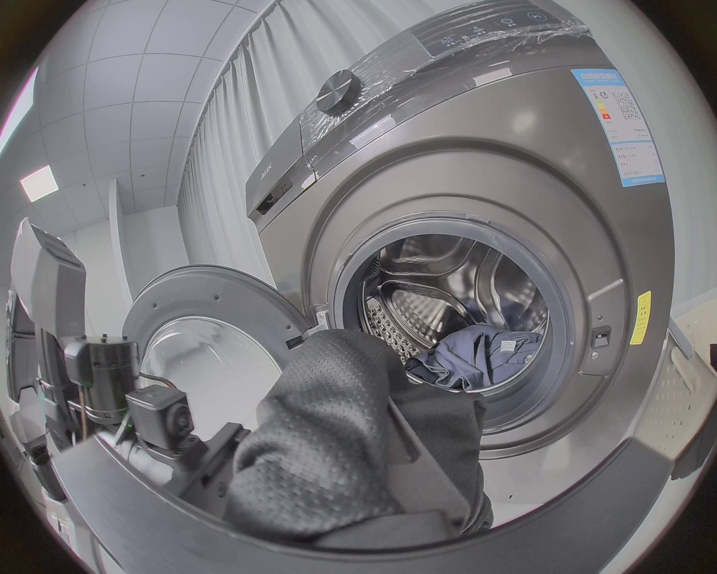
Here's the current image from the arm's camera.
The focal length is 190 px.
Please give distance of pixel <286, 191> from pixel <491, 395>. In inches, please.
18.7 inches.

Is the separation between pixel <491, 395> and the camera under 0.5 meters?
Yes.

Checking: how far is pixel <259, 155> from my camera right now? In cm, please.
103.7 centimeters.

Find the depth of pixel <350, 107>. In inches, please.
6.6 inches.

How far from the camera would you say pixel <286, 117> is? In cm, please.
84.2 centimeters.

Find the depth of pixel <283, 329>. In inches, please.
12.0 inches.

